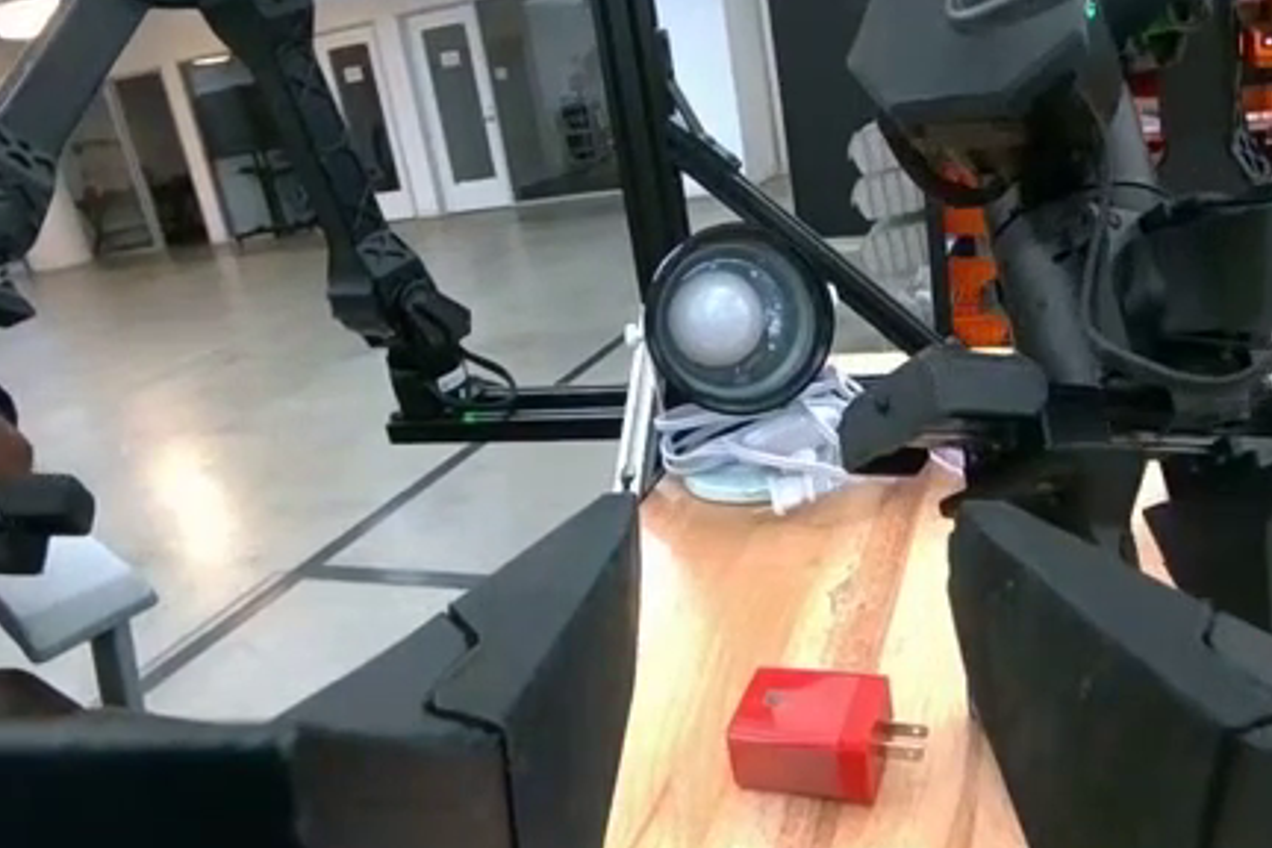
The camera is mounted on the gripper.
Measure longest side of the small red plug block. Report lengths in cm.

around 8.0 cm

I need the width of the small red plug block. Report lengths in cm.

around 4.6 cm

